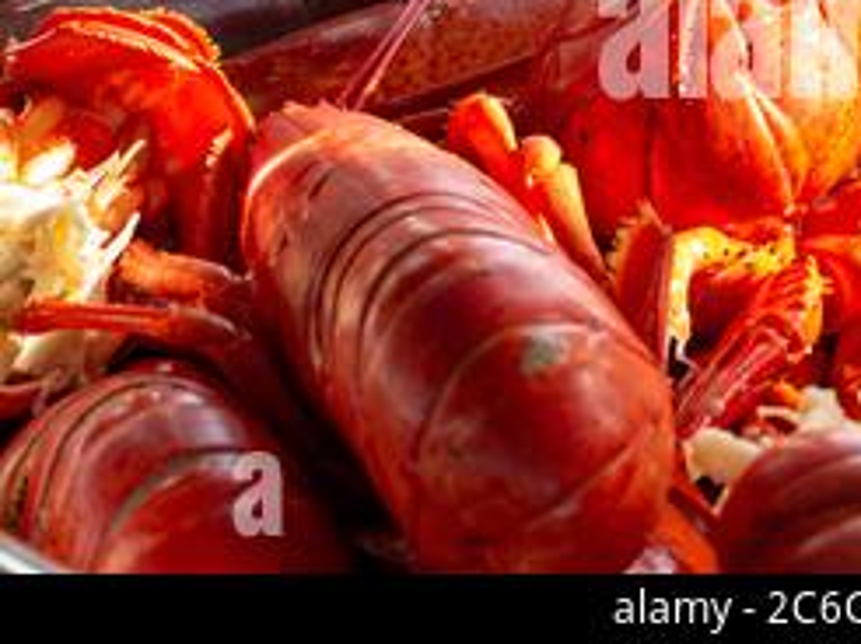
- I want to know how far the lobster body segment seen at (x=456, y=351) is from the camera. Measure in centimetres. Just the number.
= 71.6
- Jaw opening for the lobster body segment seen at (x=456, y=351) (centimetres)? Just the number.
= 6.0
